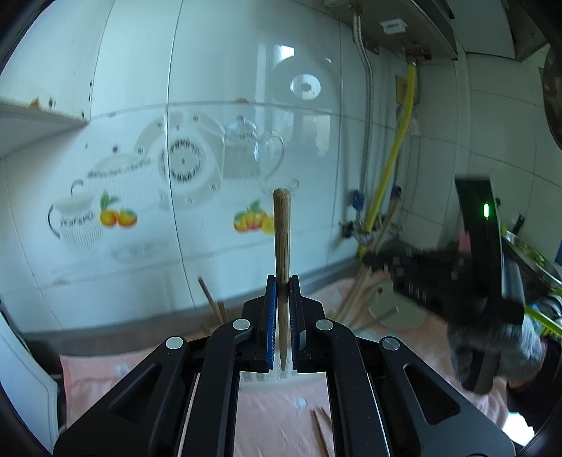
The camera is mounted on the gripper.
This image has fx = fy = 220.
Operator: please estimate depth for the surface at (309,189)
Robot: The camera is 42.4 cm from the surface at (309,189).
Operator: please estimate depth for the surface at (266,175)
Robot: The camera is 36.4 cm from the surface at (266,175).
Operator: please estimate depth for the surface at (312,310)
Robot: The camera is 9.1 cm from the surface at (312,310).
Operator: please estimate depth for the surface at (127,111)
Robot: The camera is 21.1 cm from the surface at (127,111).
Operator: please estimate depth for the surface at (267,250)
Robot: The camera is 42.4 cm from the surface at (267,250).
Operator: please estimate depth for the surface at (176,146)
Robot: The camera is 27.1 cm from the surface at (176,146).
